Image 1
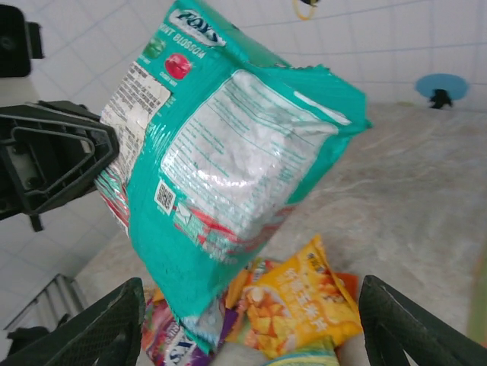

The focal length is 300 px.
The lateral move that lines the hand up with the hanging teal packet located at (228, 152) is 0.9 centimetres to the left.
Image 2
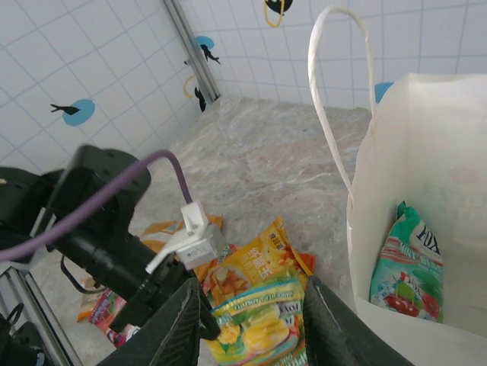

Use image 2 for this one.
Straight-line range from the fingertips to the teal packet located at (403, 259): 28.9 centimetres.
